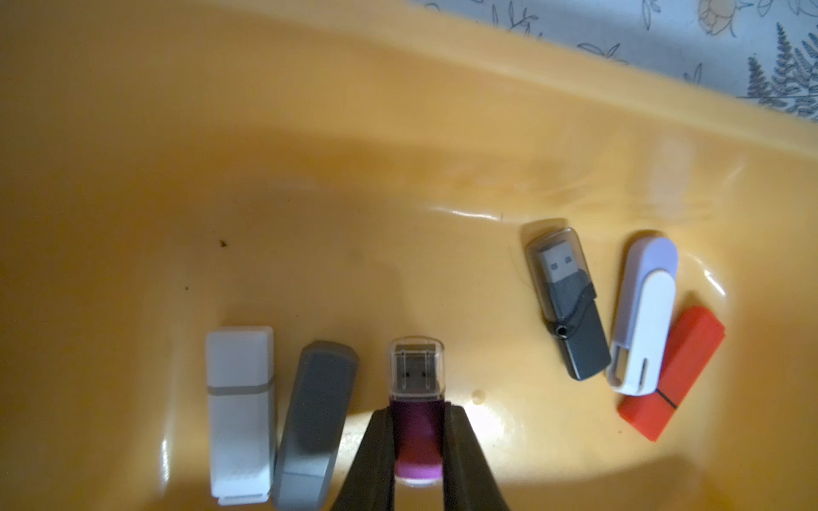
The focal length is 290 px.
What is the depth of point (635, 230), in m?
0.108
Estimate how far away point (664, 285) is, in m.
0.109
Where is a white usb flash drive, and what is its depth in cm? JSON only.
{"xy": [240, 346], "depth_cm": 8.5}
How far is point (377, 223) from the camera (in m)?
0.092
